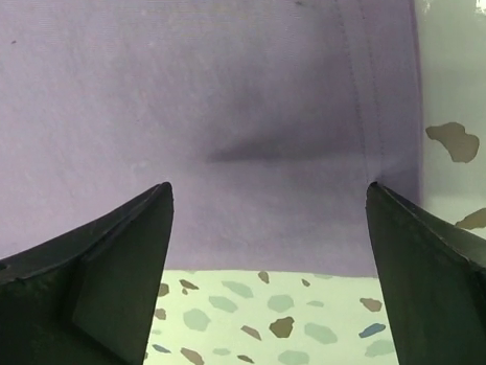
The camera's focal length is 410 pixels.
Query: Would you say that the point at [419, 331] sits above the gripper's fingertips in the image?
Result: no
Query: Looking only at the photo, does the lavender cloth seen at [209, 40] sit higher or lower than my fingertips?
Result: higher
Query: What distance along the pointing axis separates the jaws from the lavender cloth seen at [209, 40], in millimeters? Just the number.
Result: 33
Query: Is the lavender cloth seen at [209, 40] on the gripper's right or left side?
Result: left
